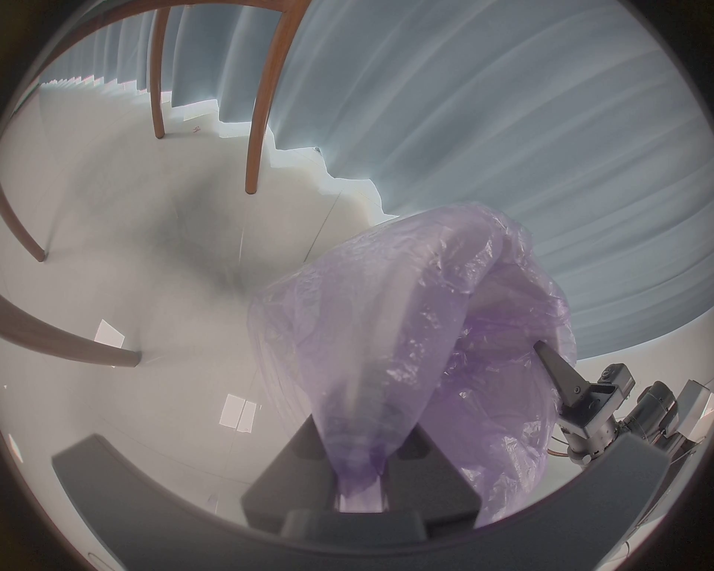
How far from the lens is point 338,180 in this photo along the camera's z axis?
21.74 inches

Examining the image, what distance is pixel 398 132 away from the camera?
15.59 inches

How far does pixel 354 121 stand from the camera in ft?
1.127

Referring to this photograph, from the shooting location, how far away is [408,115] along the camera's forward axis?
34.3 cm

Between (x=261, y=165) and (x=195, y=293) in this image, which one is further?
(x=261, y=165)

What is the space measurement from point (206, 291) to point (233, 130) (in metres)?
0.473

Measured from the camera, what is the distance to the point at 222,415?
0.248 metres

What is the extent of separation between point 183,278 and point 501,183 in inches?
30.13

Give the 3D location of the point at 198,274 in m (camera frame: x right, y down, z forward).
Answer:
(-0.291, -0.022, 0.289)

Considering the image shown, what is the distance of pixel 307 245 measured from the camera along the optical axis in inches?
17.00

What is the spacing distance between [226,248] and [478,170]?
65.5cm

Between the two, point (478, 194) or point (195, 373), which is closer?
point (195, 373)

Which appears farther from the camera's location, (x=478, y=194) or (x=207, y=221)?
(x=478, y=194)

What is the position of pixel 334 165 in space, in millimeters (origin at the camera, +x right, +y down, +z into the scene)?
(-64, -323, 459)

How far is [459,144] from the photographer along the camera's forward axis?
33.0 centimetres

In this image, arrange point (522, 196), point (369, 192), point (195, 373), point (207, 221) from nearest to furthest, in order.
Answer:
point (195, 373)
point (207, 221)
point (522, 196)
point (369, 192)

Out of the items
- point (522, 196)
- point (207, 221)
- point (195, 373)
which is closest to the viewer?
point (195, 373)

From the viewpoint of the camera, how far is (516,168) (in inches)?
14.41

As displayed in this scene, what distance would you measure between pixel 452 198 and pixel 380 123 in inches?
12.32

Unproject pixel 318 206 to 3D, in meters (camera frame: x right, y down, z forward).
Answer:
(-0.105, -0.215, 0.486)

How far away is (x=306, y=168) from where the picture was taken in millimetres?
498

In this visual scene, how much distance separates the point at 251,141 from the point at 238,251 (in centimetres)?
20.7

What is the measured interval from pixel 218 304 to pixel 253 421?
218 millimetres
